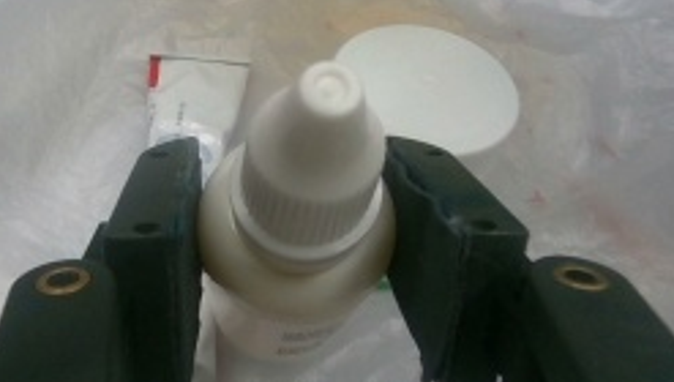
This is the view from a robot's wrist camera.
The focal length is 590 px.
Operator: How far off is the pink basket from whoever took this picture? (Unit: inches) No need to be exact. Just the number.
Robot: can't see any pink basket
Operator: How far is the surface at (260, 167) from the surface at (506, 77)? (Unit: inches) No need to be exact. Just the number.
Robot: 3
